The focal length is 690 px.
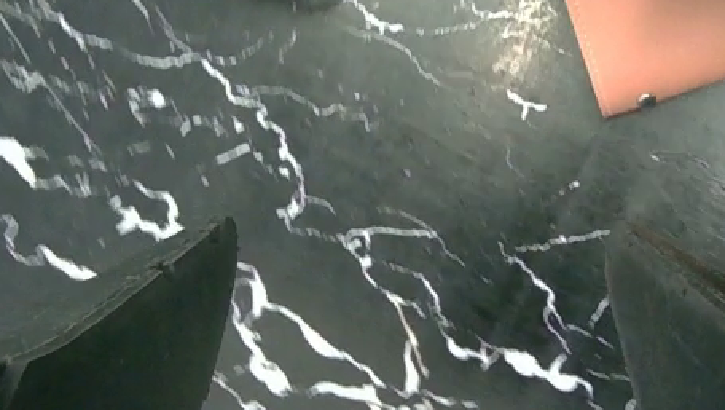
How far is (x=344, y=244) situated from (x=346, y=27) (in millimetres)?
89

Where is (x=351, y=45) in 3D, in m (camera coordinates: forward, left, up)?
(0.280, 0.004, 0.065)

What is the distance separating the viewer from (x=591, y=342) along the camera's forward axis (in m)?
0.261

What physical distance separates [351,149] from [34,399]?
0.213 m

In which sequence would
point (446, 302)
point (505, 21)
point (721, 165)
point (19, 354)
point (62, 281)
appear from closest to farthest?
1. point (19, 354)
2. point (721, 165)
3. point (505, 21)
4. point (446, 302)
5. point (62, 281)

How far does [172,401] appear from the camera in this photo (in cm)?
12.1

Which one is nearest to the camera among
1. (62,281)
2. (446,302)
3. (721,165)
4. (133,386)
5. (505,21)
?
(133,386)

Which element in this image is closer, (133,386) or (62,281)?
(133,386)

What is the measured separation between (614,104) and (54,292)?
10.69 inches

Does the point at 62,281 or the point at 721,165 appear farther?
the point at 62,281

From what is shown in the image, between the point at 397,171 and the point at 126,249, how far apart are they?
0.136 m

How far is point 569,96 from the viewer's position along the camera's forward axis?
9.92 inches

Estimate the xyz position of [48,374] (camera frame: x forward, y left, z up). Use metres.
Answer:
(0.082, 0.035, -0.019)

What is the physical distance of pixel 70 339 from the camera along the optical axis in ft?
0.287

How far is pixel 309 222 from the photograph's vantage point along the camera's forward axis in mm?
296

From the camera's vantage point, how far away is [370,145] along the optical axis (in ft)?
0.926

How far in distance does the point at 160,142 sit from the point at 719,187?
23.4 centimetres

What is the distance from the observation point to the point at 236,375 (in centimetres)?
31.7

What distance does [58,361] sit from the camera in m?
0.084

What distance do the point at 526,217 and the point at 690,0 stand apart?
0.323ft

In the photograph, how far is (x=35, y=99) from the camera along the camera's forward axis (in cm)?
33.8

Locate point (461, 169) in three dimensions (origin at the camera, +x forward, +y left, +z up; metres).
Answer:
(0.270, -0.040, 0.014)

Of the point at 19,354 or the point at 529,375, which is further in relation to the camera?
the point at 529,375
